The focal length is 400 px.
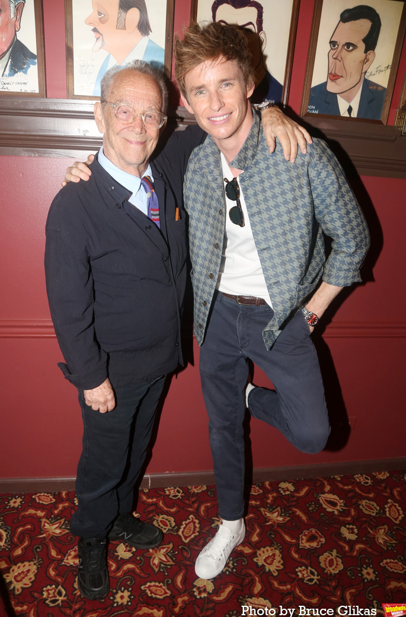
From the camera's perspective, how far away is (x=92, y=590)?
1.85 m

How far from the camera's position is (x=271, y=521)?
229cm

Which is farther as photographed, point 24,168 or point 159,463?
point 159,463

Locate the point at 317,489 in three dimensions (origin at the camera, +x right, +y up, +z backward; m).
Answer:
(0.73, -1.15, -2.54)

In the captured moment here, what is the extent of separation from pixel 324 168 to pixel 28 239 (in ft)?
4.64

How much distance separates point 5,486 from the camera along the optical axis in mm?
2356

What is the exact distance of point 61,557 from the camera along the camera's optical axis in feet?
6.64

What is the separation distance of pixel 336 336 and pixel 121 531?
1.62 metres

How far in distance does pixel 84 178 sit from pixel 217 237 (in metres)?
0.58

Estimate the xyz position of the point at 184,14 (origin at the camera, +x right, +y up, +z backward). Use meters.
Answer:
(-0.08, 1.34, -1.80)

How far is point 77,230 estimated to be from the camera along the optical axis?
1.46m

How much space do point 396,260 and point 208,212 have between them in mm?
1262

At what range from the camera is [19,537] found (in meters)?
2.10

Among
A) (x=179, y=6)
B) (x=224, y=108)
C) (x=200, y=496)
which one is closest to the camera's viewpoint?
(x=224, y=108)

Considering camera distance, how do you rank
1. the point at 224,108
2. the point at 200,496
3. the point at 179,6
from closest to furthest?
the point at 224,108, the point at 179,6, the point at 200,496

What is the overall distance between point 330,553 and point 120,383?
1464 millimetres

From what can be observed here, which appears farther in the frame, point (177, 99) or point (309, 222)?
point (177, 99)

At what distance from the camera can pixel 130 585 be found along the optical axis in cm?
192

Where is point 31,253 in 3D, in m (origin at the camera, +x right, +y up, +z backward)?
(-0.86, 0.28, -1.99)

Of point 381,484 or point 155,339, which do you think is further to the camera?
point 381,484

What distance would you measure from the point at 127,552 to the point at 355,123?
252 centimetres

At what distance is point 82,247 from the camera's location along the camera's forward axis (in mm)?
1474

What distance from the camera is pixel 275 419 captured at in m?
1.91
